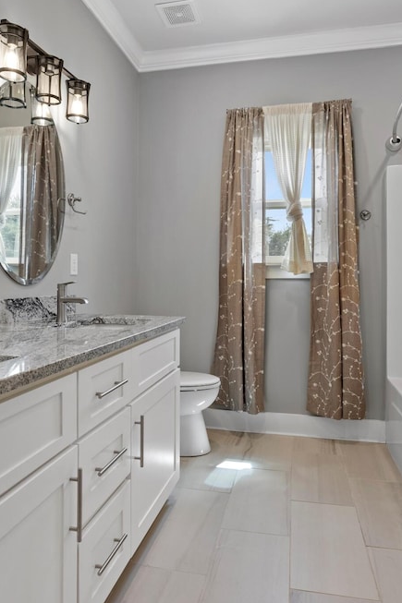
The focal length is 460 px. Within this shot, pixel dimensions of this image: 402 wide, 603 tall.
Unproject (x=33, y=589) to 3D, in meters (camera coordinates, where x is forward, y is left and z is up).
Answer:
(1.03, 0.37, -0.63)

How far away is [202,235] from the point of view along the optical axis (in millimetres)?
3316

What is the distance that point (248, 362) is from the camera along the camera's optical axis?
3.15 m

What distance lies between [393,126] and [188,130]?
140 centimetres

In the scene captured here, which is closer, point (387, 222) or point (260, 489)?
point (260, 489)

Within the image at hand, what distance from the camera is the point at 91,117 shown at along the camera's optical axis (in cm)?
263

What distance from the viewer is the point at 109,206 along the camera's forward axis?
2.92 metres

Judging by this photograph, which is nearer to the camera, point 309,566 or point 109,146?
point 309,566

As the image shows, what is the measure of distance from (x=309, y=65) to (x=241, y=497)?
278 centimetres

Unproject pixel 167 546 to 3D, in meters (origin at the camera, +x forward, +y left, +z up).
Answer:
(1.88, 0.13, -0.98)

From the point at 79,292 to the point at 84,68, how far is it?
124 cm

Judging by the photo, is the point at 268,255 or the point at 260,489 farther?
the point at 268,255

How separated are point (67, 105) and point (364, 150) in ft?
6.32

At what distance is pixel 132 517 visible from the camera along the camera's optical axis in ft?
5.41

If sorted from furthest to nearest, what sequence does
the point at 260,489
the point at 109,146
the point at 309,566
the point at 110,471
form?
the point at 109,146 → the point at 260,489 → the point at 309,566 → the point at 110,471

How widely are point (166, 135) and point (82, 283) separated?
144 cm

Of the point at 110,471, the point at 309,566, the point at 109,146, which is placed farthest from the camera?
the point at 109,146

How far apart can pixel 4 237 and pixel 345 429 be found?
2.47 m

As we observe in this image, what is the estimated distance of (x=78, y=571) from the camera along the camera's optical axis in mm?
1238

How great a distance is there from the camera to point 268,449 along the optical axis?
295 centimetres

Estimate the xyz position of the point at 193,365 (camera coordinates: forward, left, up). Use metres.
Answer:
(3.38, 0.05, -0.47)

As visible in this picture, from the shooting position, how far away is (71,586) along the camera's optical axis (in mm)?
1203

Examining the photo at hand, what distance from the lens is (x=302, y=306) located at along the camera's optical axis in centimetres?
318
